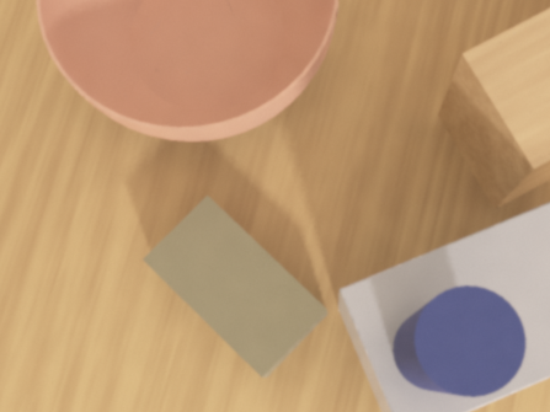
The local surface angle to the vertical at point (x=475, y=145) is 0 degrees.
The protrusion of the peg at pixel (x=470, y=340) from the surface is 5.5 centimeters.
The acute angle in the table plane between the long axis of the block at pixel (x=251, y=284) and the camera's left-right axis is 45 degrees.
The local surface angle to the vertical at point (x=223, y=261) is 90 degrees.
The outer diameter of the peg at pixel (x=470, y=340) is 2.4 centimeters.
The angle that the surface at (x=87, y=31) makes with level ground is 50 degrees.
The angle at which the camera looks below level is 75 degrees.
